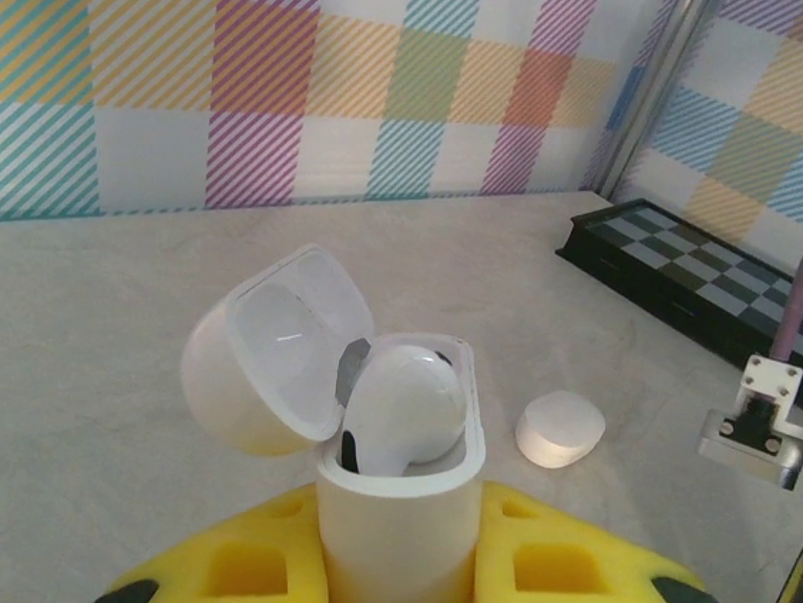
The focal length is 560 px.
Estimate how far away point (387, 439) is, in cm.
6.6
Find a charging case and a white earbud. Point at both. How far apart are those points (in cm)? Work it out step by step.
Charging case: pixel (265, 369), depth ~ 6.3 cm
White earbud: pixel (403, 419), depth ~ 6.6 cm
Difference in the image plane ~ 1.7 cm
Depth difference = 6.6 - 6.3 = 0.3 cm
Distance = sqrt(difference in the image plane**2 + depth difference**2) = sqrt(1.7**2 + 0.3**2) = 1.7 cm
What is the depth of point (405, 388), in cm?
6.6
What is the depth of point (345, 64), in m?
0.509
